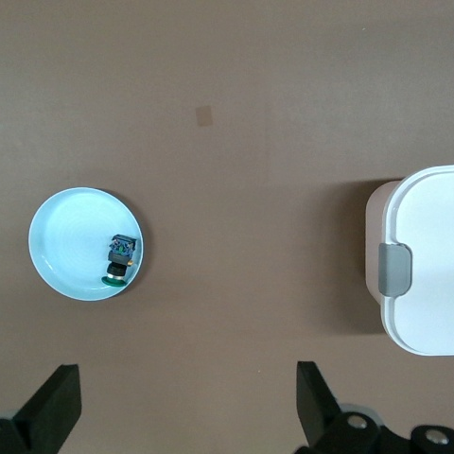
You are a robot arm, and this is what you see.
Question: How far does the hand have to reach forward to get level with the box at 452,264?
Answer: 0.272m

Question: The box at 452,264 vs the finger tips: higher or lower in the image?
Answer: Higher

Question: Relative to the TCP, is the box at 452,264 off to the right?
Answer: Yes

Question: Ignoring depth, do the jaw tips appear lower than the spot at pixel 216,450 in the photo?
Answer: No

